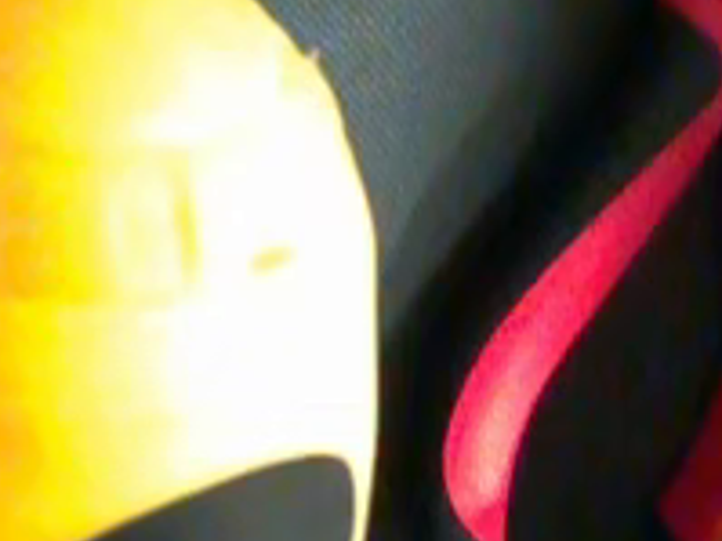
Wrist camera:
[request] The point at (451,78): less than 70 millimetres from camera?
[reply] No.
[request] What's the distance from my viewpoint to the point at (451,252)?
[reply] I'd estimate 153 millimetres.
[request] Report the depth value at the point at (41,183).
[reply] Maybe 50 millimetres.
[request] Pick the farther one: the point at (317,237) or the point at (564,535).
[reply] Looks like the point at (564,535).
[request] Quick check: how far is the point at (429,132) from the point at (408,324)?
[reply] Around 26 millimetres, point to point.
